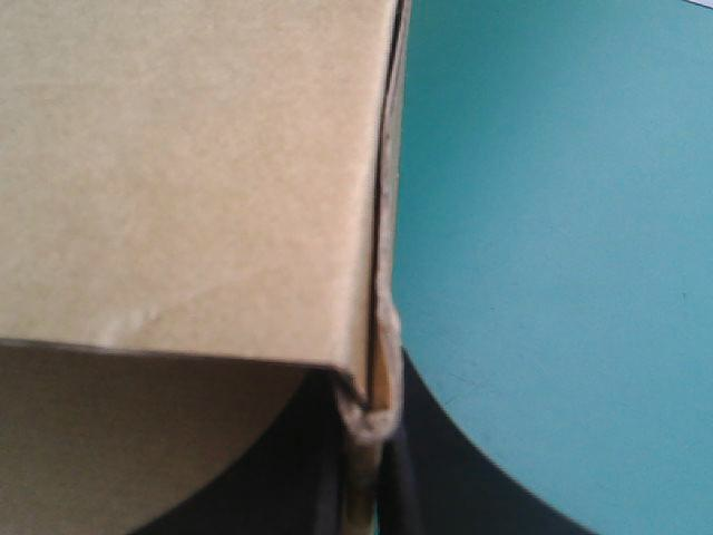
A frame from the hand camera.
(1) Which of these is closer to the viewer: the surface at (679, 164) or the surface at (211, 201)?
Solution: the surface at (211, 201)
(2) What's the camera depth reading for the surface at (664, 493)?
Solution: about 23 centimeters
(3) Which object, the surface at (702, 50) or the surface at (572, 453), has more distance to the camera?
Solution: the surface at (702, 50)
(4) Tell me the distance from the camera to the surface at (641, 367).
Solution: about 25 centimeters
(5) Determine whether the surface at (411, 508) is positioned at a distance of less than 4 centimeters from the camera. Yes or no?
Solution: no
